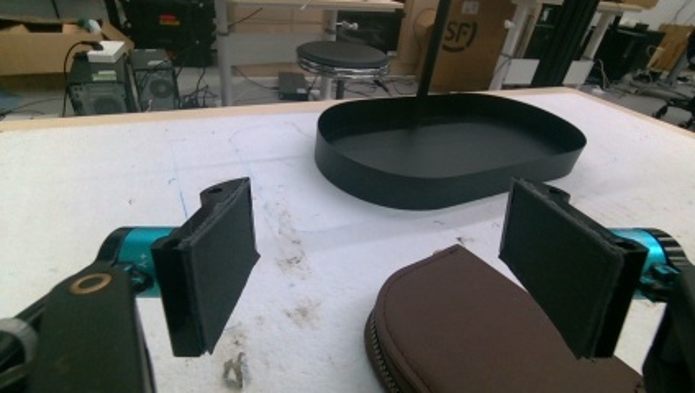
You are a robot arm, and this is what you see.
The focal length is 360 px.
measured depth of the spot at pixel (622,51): 3336 millimetres
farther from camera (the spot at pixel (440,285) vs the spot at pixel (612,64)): the spot at pixel (612,64)
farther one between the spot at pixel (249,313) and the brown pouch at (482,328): the spot at pixel (249,313)
